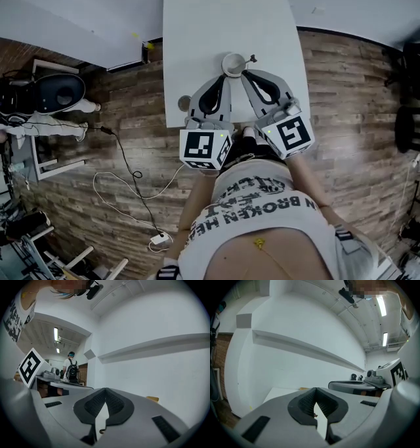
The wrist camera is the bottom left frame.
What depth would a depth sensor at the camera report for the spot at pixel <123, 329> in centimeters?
79.0

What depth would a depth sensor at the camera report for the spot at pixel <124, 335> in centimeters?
75.6

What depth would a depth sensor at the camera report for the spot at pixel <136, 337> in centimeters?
60.5

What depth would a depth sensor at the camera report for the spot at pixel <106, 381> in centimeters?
105.6

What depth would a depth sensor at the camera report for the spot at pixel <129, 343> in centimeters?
67.0

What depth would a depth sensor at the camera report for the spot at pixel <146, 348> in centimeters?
61.7

